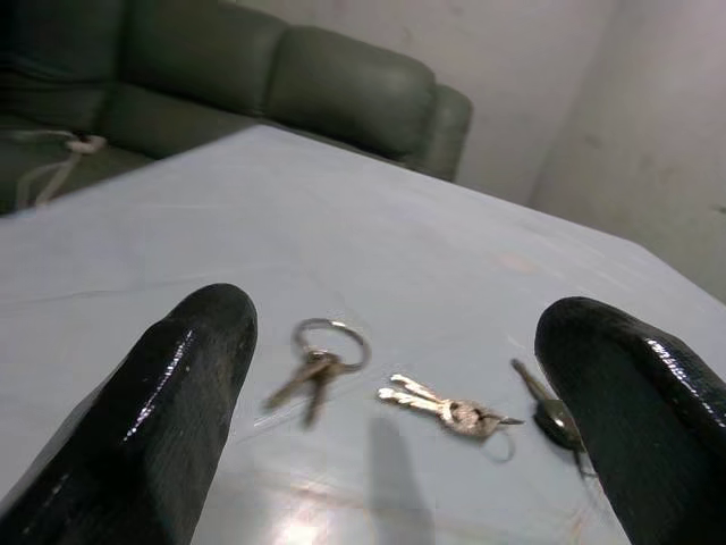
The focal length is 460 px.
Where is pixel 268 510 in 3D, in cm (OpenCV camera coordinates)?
(-3.4, 8.3, 15.7)

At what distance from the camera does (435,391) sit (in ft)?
0.81

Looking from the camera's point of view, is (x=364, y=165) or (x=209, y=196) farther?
(x=364, y=165)

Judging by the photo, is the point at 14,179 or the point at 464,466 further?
the point at 14,179

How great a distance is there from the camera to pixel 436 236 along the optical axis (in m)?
0.53

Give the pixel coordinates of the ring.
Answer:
(329, 341)

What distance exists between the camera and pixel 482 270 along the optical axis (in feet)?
1.53

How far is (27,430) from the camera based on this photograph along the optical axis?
0.509 ft

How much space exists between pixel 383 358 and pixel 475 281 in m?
0.20

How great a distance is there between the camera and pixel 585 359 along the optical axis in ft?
0.28

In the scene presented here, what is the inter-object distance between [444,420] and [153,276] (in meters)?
0.18

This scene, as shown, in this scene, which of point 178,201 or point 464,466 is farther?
point 178,201

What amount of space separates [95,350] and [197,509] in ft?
0.51

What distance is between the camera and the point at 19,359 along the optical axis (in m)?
0.18

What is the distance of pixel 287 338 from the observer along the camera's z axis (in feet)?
0.82

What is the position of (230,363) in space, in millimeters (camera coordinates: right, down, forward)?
(-26, 18, 87)

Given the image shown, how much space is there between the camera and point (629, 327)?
0.08m

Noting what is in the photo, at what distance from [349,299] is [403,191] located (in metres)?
0.43
